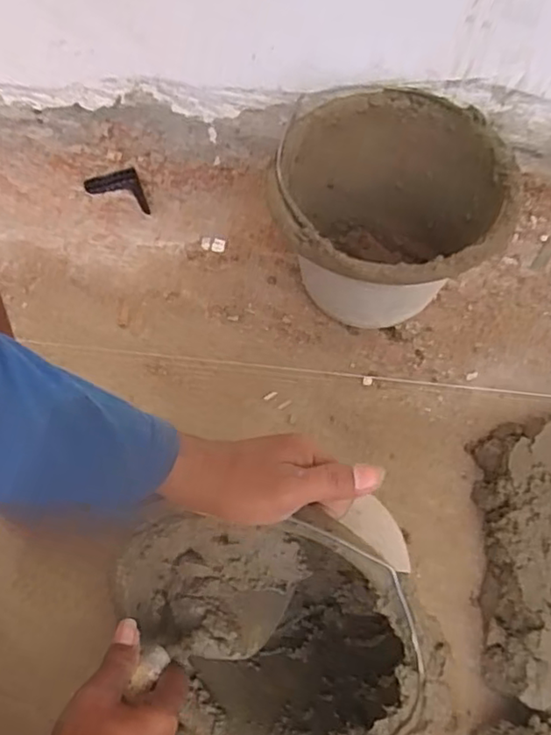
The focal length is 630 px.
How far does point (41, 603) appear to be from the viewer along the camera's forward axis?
0.61m

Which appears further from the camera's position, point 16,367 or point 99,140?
point 99,140

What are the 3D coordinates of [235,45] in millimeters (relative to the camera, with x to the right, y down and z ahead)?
(-56, -388, 844)

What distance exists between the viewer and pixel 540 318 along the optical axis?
83.7cm

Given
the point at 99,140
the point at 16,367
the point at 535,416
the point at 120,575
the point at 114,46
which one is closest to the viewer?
the point at 16,367

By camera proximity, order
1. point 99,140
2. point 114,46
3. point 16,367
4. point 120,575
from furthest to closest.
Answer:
point 99,140, point 114,46, point 120,575, point 16,367

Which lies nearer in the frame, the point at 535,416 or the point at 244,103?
the point at 535,416

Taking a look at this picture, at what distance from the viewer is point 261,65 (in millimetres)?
857

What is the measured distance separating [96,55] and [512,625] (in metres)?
0.84

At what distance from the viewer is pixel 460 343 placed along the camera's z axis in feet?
2.65

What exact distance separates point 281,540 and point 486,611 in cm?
28.1

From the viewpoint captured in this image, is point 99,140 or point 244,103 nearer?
point 244,103

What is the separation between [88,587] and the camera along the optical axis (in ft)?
2.02

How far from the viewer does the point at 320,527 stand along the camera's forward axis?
39.0 cm

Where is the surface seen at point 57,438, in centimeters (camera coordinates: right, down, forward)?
(-12.0, 4.1, 33.2)

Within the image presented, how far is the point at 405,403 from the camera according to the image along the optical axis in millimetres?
752

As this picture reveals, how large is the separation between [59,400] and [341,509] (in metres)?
0.19

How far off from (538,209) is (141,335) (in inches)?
23.27

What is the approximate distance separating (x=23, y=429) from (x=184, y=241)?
608 millimetres

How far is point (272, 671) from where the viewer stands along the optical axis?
553mm

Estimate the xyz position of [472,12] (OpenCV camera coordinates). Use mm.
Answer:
(210, -377, 774)

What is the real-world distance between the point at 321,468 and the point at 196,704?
10.85 inches

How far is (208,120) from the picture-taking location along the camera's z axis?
92.4 centimetres
